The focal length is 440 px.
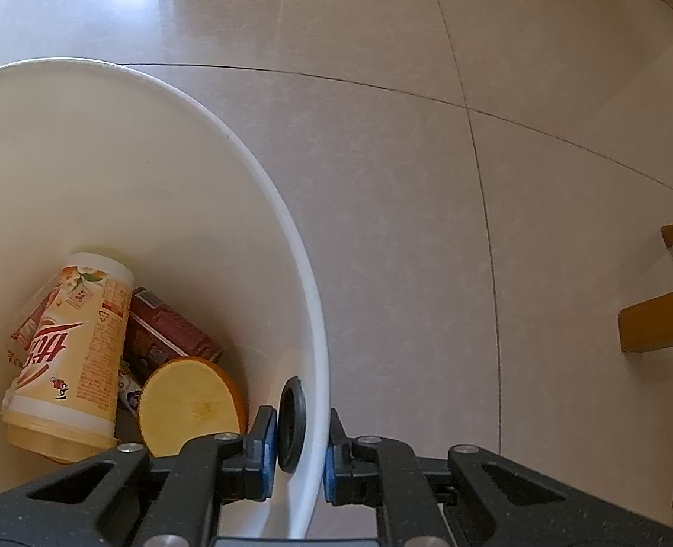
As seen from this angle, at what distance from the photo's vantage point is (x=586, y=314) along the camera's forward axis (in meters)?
0.534

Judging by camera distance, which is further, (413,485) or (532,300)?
(532,300)

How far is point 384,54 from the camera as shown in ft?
1.850

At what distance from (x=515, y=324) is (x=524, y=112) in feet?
1.098

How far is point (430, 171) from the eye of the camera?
1.717ft

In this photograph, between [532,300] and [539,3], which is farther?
[539,3]

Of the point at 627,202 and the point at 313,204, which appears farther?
the point at 627,202

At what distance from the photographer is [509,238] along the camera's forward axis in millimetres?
528

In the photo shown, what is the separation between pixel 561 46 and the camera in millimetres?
712

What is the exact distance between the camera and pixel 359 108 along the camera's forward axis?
0.523 meters

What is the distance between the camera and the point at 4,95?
0.129 metres

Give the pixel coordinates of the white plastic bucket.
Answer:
(307,278)

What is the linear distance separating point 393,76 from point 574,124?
1.085 ft

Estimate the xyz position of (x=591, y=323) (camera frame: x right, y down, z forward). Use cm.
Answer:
(35.0, 5.8, 53.3)

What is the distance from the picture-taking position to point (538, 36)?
69.7 centimetres

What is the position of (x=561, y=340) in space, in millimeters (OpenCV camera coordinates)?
(289, 78, 511)

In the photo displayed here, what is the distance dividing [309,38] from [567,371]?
1.792ft

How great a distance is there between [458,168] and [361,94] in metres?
0.151
